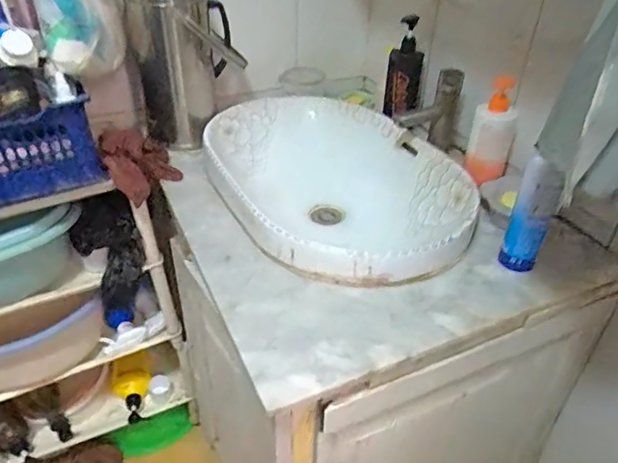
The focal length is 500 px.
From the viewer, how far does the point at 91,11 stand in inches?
32.98

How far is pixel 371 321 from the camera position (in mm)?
648

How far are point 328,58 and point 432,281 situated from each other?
2.563 feet

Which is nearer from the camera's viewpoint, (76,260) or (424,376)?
(424,376)

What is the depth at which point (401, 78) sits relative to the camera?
3.643 ft

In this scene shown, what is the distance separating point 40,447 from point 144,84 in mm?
823

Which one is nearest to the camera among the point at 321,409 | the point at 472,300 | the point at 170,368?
the point at 321,409

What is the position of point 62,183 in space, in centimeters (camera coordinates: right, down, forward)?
(-39.7, -7.7, 80.4)

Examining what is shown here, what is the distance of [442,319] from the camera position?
2.146ft

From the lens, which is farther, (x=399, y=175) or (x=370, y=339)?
(x=399, y=175)

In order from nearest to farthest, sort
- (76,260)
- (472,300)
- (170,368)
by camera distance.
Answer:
(472,300), (76,260), (170,368)

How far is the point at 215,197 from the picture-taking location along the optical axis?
0.883 meters

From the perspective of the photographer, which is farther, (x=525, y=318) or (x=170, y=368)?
(x=170, y=368)

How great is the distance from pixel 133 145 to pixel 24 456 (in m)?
0.731

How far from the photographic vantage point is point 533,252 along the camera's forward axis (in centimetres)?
72.4

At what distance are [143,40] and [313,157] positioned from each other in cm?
42.4

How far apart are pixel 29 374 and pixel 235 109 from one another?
68.2 centimetres

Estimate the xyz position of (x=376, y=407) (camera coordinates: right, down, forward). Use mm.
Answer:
(86, 225, 638)

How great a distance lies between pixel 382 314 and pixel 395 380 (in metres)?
0.087

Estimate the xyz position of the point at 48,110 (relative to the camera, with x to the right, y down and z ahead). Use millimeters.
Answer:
(-406, -188, 776)

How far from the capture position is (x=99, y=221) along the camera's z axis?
3.039 feet

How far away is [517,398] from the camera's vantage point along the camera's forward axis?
0.840 m

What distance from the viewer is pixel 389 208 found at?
1.016 m
